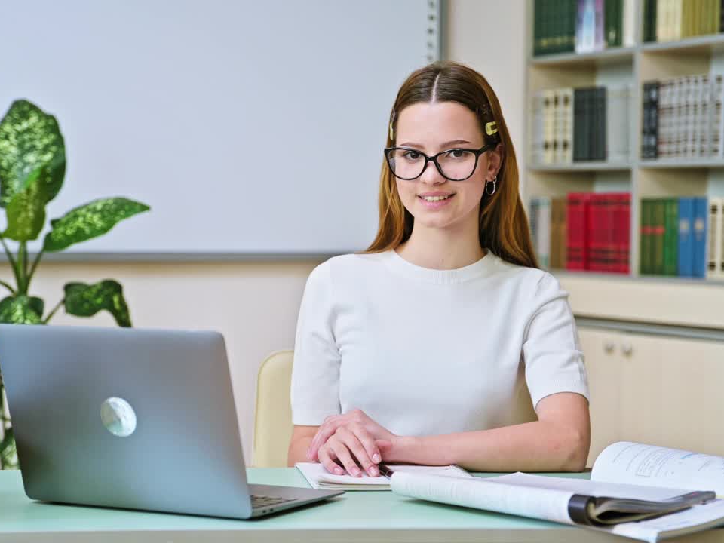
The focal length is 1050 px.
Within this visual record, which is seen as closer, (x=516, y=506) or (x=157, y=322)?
(x=516, y=506)

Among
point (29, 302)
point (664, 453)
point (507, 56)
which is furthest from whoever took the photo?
point (507, 56)

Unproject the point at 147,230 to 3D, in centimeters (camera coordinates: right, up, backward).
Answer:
(-69, 13, -339)

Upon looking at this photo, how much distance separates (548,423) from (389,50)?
238 cm

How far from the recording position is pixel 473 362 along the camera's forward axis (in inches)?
68.5

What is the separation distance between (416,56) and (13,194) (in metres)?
1.70

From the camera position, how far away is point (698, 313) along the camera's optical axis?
3132mm

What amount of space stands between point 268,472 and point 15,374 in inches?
15.3

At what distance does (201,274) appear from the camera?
349 centimetres

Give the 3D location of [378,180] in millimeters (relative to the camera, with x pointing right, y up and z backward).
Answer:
(58, 322, -3728)

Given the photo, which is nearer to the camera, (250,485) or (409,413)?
(250,485)

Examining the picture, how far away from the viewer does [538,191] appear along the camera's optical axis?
374 cm

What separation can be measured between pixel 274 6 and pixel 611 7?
1119 mm

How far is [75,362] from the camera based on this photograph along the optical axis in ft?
3.70

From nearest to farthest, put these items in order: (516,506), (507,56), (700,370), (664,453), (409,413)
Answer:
(516,506) < (664,453) < (409,413) < (700,370) < (507,56)

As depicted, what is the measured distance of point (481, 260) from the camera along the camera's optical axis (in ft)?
6.04

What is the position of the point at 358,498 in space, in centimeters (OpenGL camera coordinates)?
(0, -26, -121)

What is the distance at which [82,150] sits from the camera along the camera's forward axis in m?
3.31

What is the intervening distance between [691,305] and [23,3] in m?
2.23

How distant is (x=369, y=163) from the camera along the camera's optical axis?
368 centimetres

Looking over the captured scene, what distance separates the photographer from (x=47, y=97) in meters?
3.27

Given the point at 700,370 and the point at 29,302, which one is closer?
the point at 29,302

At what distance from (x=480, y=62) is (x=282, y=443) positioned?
2.31m
